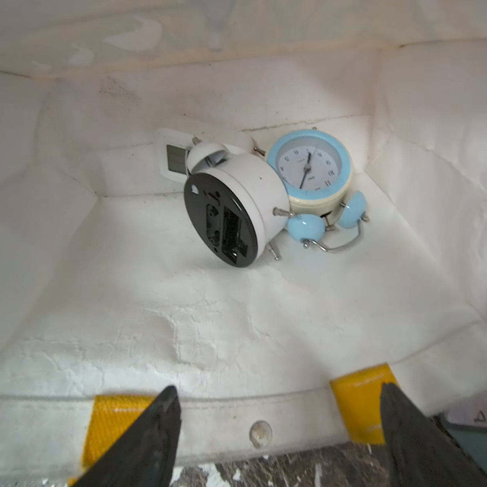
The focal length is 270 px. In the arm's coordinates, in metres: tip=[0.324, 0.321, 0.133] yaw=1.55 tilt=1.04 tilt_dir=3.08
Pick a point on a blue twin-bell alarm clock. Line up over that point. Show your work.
Blue twin-bell alarm clock: pixel (308, 169)
Going straight down, the gripper lands at: (267, 415)
Gap right in the picture ≈ 0.030 m
Gap up in the picture ≈ 0.180 m
Picture right, in the arm's axes = (cos(yaw), sin(yaw)) = (cos(1.55), sin(1.55)) = (0.021, 1.000)
Picture up, in the arm's axes = (-sin(yaw), cos(yaw)) = (-1.000, 0.021)
Move = gap right × picture right + gap up × picture up = 0.030 × (0.021, 1.000) + 0.180 × (-1.000, 0.021) = (-0.179, 0.034) m
New position = tip + move = (0.324, 0.321) + (-0.179, 0.034) = (0.145, 0.355) m
Distance to move = √((-0.179)² + 0.034²) = 0.182 m
Lined up to begin with (within 0.02 m)? 0.182 ≥ 0.02, so no
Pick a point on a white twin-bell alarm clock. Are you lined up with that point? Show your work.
White twin-bell alarm clock: pixel (241, 197)
Going straight down, the gripper lands at: (267, 415)
Gap right in the picture ≈ -0.025 m
Gap up in the picture ≈ 0.123 m
Picture right, in the arm's axes = (cos(yaw), sin(yaw)) = (cos(1.55), sin(1.55)) = (0.021, 1.000)
Picture up, in the arm's axes = (-sin(yaw), cos(yaw)) = (-1.000, 0.021)
Move = gap right × picture right + gap up × picture up = -0.025 × (0.021, 1.000) + 0.123 × (-1.000, 0.021) = (-0.124, -0.022) m
New position = tip + move = (0.324, 0.321) + (-0.124, -0.022) = (0.200, 0.299) m
Distance to move = √((-0.124)² + (-0.022)²) = 0.126 m
Lined up (within 0.02 m)? 0.126 ≥ 0.02, so no
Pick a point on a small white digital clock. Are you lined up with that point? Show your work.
Small white digital clock: pixel (172, 159)
Going straight down, the gripper lands at: (267, 415)
Gap right in the picture ≈ -0.090 m
Gap up in the picture ≈ 0.177 m
Picture right, in the arm's axes = (cos(yaw), sin(yaw)) = (cos(1.55), sin(1.55)) = (0.021, 1.000)
Picture up, in the arm's axes = (-sin(yaw), cos(yaw)) = (-1.000, 0.021)
Move = gap right × picture right + gap up × picture up = -0.090 × (0.021, 1.000) + 0.177 × (-1.000, 0.021) = (-0.179, -0.086) m
New position = tip + move = (0.324, 0.321) + (-0.179, -0.086) = (0.145, 0.235) m
Distance to move = √((-0.179)² + (-0.086)²) = 0.199 m
Lined up (within 0.02 m)? 0.199 ≥ 0.02, so no
